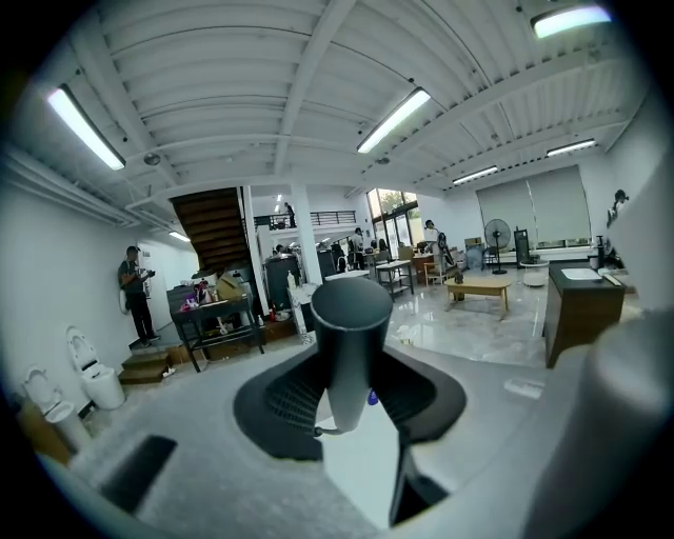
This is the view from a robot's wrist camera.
Query: Between pixel (412,140) and pixel (469,354), which is at greater depth?
Result: pixel (412,140)
Query: At what distance from the camera does pixel (306,260) appear, in feet? Leave out the unit.
Result: 8.6
Query: Report the depth value at pixel (357,152). In feet, please. Leave out the unit.
Result: 7.9
Query: Work out whether pixel (476,170) or pixel (240,350) is the more distant one.
Result: pixel (476,170)
